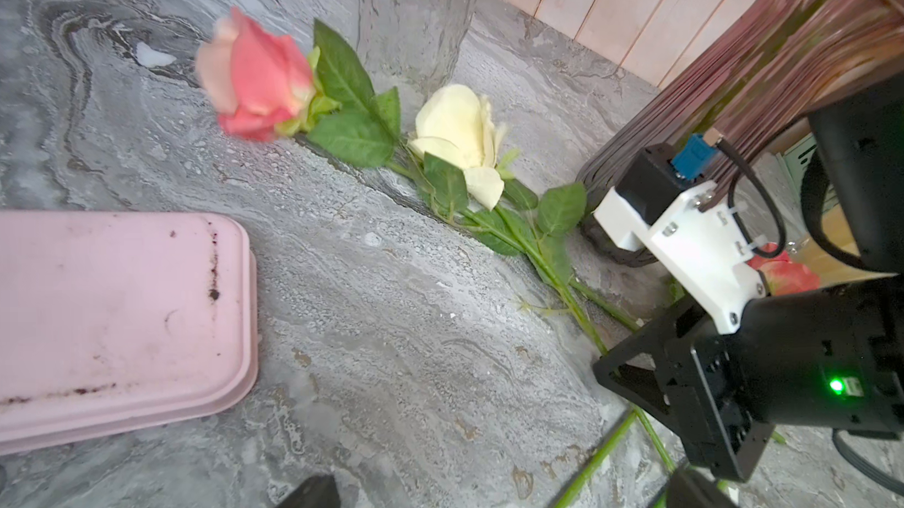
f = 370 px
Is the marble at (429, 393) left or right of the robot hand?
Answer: The answer is left.
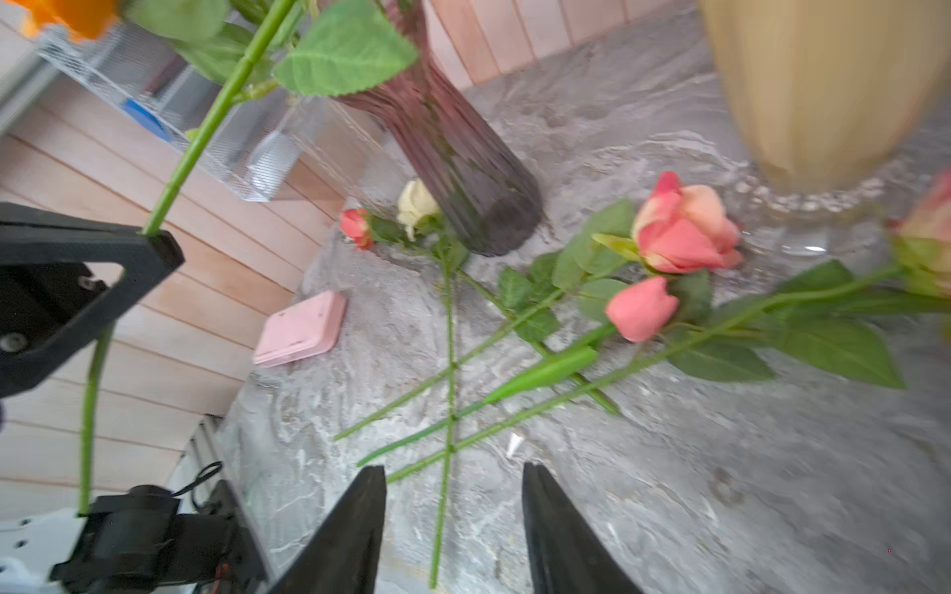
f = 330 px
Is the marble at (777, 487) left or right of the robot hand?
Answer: The answer is right.
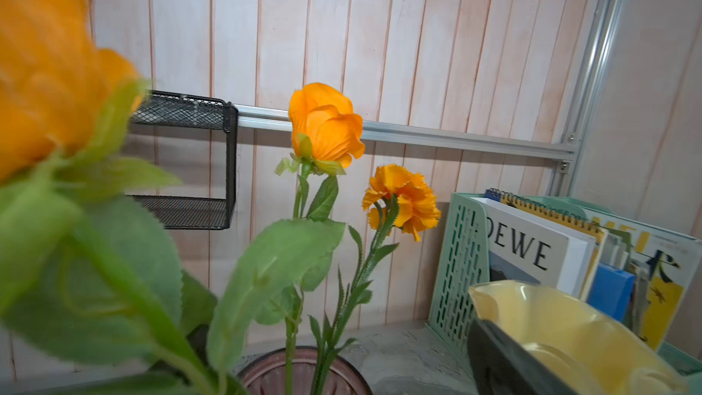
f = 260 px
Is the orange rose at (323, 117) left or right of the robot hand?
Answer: The answer is left.
